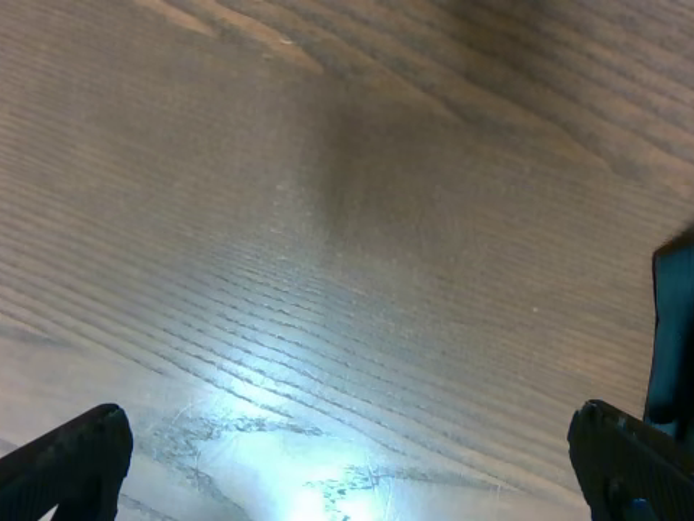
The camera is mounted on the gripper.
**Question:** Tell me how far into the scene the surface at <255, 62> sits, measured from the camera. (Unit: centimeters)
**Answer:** 24.7 cm

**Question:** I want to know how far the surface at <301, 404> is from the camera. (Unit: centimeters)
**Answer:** 25.5 cm

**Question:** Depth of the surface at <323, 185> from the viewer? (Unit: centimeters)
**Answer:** 24.9 cm

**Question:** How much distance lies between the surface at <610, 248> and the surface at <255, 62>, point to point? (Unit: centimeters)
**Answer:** 21.3 cm

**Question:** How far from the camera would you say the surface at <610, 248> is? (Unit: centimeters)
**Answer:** 25.0 cm

